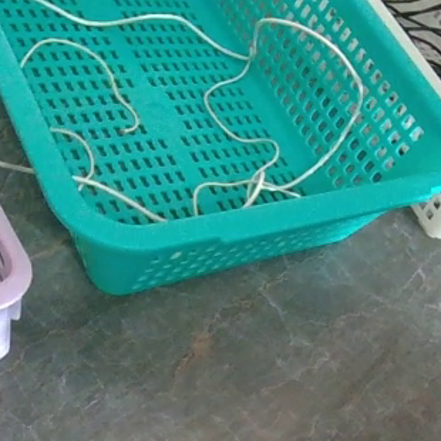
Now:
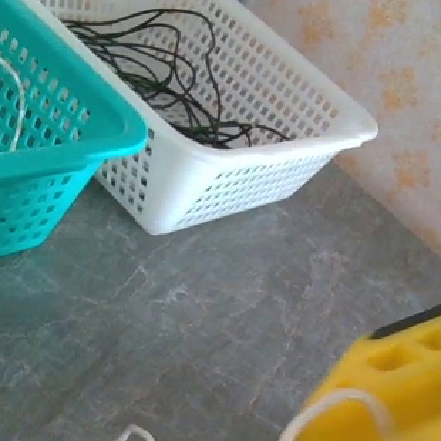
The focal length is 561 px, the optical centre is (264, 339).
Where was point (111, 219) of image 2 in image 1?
[398, 217]
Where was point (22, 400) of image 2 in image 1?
[322, 383]
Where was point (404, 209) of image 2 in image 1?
out of view
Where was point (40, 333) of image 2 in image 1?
[338, 324]
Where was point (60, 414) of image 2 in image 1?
[350, 402]
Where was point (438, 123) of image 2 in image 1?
out of view
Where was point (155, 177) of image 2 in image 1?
out of view
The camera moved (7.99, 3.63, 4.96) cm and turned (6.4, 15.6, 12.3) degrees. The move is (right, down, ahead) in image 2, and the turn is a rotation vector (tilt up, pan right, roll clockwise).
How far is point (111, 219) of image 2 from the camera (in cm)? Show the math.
Match in image 1: (398, 217)
Lens distortion: small
With the camera's turn undone = (398, 217) rotated by (-6.4, -15.6, -12.3) degrees = (222, 275)
Disparity in x = 222 - 111 = 111 px
Pixels from centre = 222 - 264 = -42 px
Depth = (focal length * move right - pixels from centre * move ahead) / disparity = (561 * 7.99 - (-42) * 4.96) / 111 = (4482.39 - (-208.32)) / 111 = 4690.71 / 111 = 42.3 cm
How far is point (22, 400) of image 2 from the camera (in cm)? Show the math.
Match in image 1: (322, 383)
Lens distortion: small
With the camera's turn undone = (322, 383) rotated by (-6.4, -15.6, -12.3) degrees = (184, 450)
Disparity in x = 184 - 22 = 162 px
Pixels from centre = 184 - 264 = -80 px
Depth = (focal length * move right - pixels from centre * move ahead) / disparity = (561 * 7.99 - (-80) * 4.96) / 162 = (4482.39 - (-396.8)) / 162 = 4879.19 / 162 = 30.1 cm
